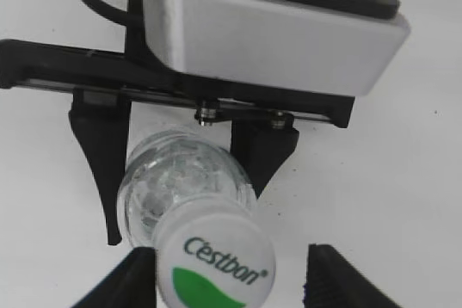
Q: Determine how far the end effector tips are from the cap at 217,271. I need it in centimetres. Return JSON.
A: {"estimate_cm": 2.5}
